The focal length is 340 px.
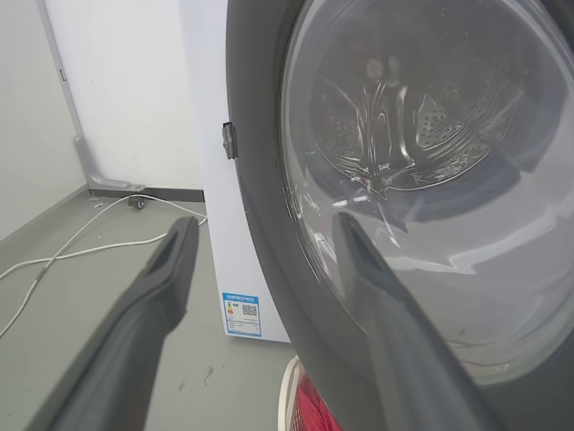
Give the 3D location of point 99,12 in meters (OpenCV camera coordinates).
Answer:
(-0.555, -0.597, 0.948)

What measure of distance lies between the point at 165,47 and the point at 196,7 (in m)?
0.683

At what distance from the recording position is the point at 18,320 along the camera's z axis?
2.559 feet

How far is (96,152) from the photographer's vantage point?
3.929 ft

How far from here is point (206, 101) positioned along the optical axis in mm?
443

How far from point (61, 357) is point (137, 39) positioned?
86.6 cm

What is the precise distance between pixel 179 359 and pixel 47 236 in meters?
0.721

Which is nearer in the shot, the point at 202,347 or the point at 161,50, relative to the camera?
the point at 202,347

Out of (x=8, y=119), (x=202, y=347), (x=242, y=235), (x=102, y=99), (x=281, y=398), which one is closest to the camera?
(x=281, y=398)

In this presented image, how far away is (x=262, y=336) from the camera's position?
67.4cm

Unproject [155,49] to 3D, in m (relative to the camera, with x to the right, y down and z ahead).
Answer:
(-0.392, -0.494, 0.978)

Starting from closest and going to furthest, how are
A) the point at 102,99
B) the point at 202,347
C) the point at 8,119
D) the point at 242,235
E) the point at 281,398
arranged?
the point at 281,398, the point at 242,235, the point at 202,347, the point at 8,119, the point at 102,99

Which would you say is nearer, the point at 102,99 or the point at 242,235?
the point at 242,235

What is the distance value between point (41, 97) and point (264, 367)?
1.024 meters

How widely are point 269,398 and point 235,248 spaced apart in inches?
10.74

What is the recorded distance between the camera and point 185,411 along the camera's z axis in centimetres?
59.3

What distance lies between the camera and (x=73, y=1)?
3.088 ft

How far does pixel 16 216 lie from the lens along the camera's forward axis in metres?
0.958

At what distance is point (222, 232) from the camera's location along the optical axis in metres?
0.555

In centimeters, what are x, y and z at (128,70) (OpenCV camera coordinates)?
(-49.7, -45.1, 102.8)

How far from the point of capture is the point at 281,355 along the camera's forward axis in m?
0.675

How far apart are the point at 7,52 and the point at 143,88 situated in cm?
36.0
